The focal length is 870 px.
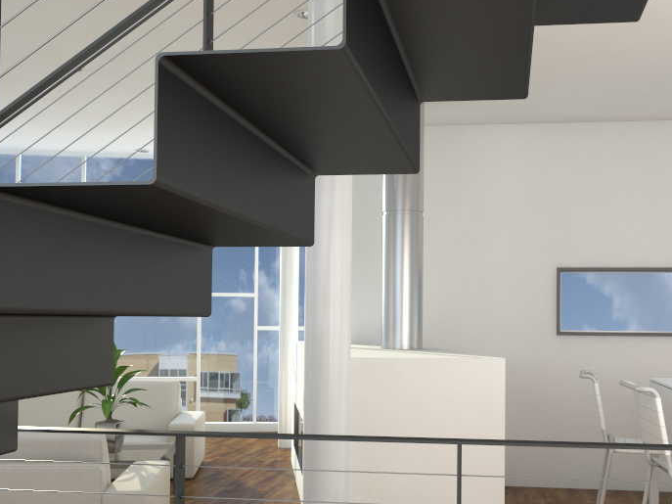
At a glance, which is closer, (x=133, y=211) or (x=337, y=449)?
(x=133, y=211)

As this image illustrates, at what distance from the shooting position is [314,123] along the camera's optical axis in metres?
1.51

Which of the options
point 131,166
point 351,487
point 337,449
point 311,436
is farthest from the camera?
point 131,166

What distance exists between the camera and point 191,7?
4043 millimetres

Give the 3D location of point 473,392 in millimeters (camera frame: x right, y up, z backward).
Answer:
(553, -565, -3431)

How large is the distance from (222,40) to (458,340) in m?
2.21

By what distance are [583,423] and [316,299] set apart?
295 cm

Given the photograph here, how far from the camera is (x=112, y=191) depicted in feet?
3.94

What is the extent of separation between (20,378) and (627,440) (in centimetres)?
299

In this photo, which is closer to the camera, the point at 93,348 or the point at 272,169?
the point at 272,169

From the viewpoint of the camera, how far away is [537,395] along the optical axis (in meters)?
5.13

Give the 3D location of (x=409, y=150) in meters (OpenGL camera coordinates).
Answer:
(0.15, 0.21, -1.79)

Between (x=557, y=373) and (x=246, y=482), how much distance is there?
199cm

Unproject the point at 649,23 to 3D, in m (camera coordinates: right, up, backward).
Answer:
(1.27, 0.92, -3.50)

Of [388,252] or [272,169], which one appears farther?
[388,252]

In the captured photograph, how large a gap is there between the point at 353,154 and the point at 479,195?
362 centimetres

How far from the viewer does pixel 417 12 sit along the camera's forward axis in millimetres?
1437

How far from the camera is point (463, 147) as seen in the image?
17.5ft

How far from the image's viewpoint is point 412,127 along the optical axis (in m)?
1.85

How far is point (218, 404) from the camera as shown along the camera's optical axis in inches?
304

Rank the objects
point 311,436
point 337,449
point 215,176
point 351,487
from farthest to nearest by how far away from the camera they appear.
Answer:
point 351,487 → point 337,449 → point 311,436 → point 215,176

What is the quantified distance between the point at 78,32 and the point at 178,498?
300 cm

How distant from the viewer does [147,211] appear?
142cm
